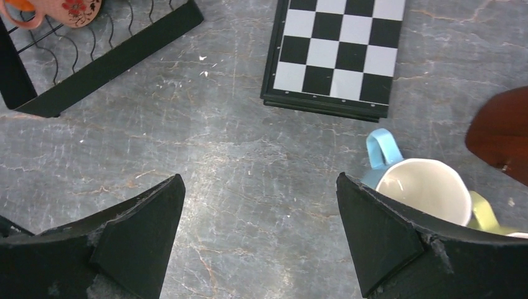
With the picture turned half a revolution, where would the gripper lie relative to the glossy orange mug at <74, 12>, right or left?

left

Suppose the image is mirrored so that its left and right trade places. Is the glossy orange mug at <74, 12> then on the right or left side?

right

